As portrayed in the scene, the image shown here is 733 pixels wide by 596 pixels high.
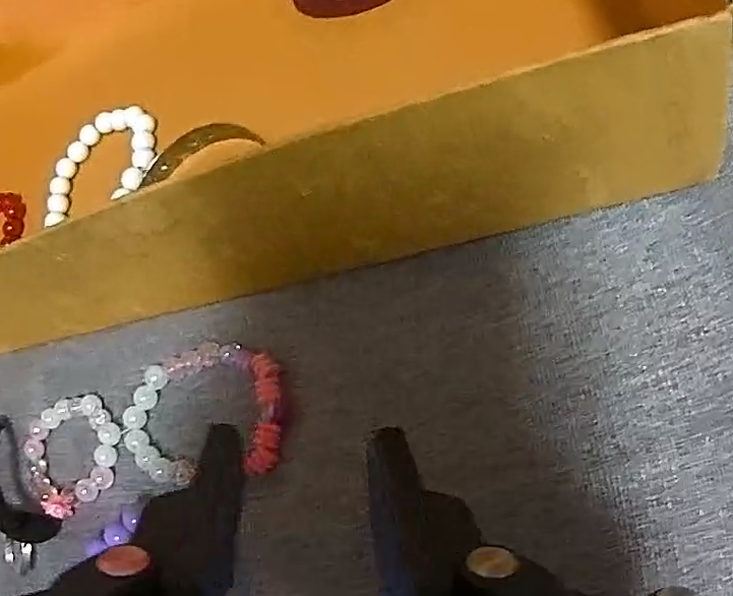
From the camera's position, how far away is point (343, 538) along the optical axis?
6.12 inches

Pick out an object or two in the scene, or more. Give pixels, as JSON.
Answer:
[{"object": "mixed bracelet", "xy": [269, 404]}]

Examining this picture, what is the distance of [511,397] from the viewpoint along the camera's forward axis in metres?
0.155

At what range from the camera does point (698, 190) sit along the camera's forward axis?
15.5 centimetres

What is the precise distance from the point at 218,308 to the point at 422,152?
9.6 cm

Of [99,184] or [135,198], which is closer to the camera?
[135,198]

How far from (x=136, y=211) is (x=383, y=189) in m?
0.062

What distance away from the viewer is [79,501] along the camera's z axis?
19.0 centimetres

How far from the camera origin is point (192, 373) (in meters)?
0.194

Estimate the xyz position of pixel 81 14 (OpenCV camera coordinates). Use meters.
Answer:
(-0.159, -0.162, 0.303)

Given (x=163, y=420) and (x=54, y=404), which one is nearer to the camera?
(x=163, y=420)

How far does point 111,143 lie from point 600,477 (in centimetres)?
22.8

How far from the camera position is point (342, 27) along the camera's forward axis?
225 mm

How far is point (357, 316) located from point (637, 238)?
82 mm

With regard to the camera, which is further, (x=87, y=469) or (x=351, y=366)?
(x=87, y=469)

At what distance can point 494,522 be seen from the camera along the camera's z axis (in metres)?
0.143

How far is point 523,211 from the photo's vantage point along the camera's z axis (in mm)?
160

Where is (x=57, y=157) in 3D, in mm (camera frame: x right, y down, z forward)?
(-150, -69, 274)
